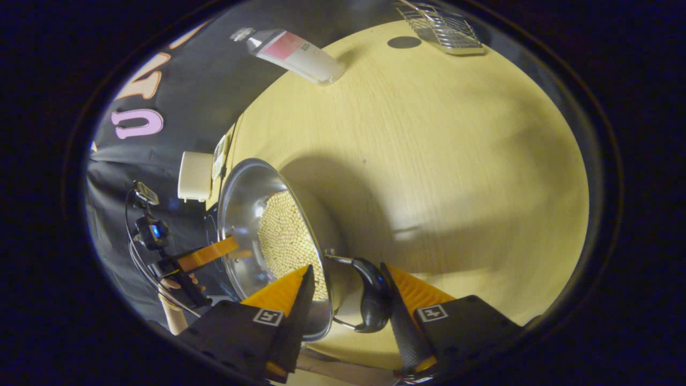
The depth of the spot at pixel (x=402, y=178) is 16 centimeters.
Relative to the spot at pixel (x=384, y=146), the spot at pixel (x=252, y=88) is further back by 17 centimeters.
Checking the spot at pixel (x=461, y=198) against the spot at pixel (x=382, y=309), the one with less depth is the spot at pixel (x=382, y=309).
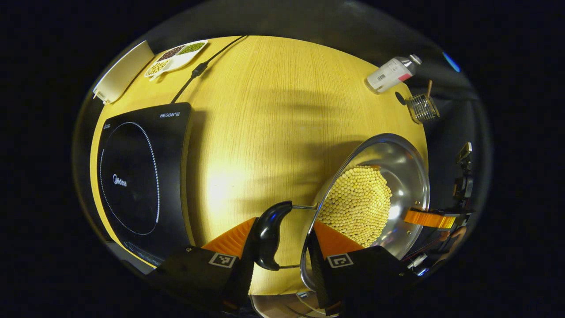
The depth of the spot at pixel (x=242, y=179) is 19 centimeters.
Relative to the spot at pixel (x=197, y=200), the spot at pixel (x=345, y=119) is further back by 5 centimeters.
Checking the spot at pixel (x=193, y=213) against the spot at pixel (x=314, y=80), the one with less depth is the spot at pixel (x=193, y=213).
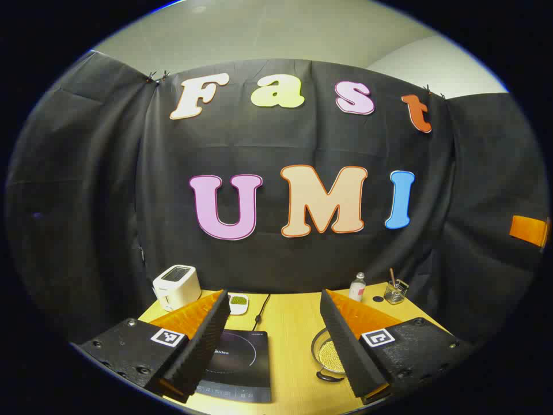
The depth of the spot at pixel (x=268, y=240) is 71 centimeters.
